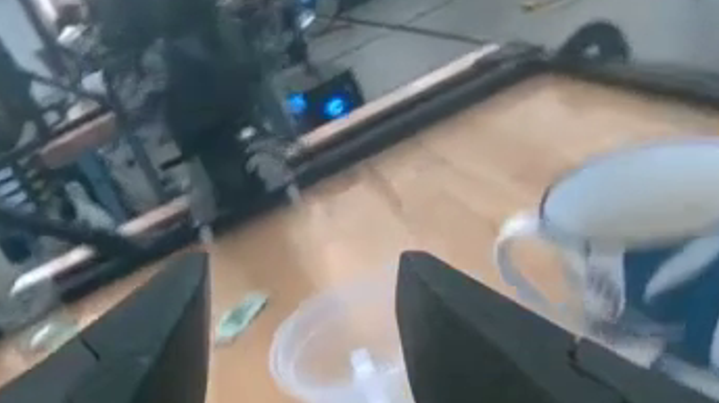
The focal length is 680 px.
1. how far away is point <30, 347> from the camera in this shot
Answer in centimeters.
66.2 cm.
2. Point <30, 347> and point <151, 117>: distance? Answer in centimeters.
29.0 cm.
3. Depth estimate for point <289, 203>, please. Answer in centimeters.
75.9 cm.
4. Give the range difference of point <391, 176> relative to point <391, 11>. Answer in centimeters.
-366.5 cm.
